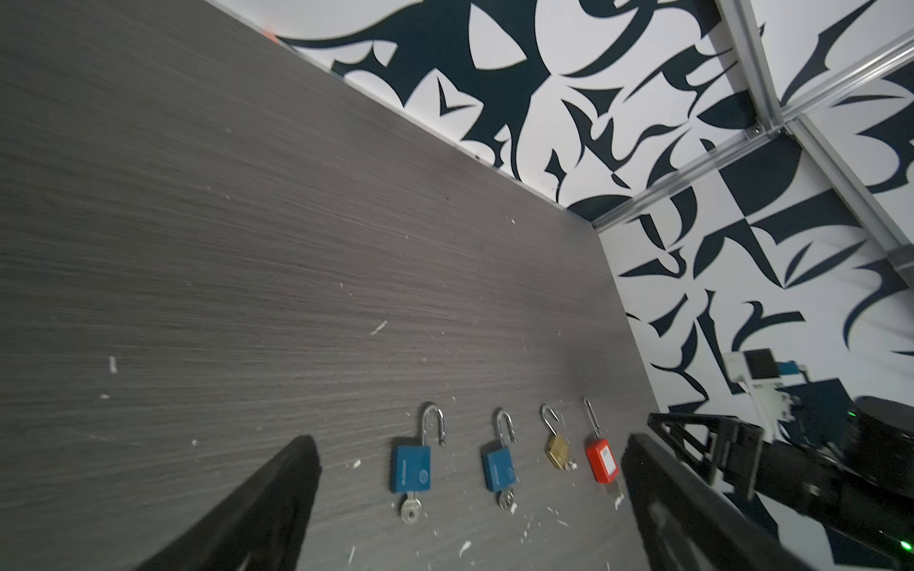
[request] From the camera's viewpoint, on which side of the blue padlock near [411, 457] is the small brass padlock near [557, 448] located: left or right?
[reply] right
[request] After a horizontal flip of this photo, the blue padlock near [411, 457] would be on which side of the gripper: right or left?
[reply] right
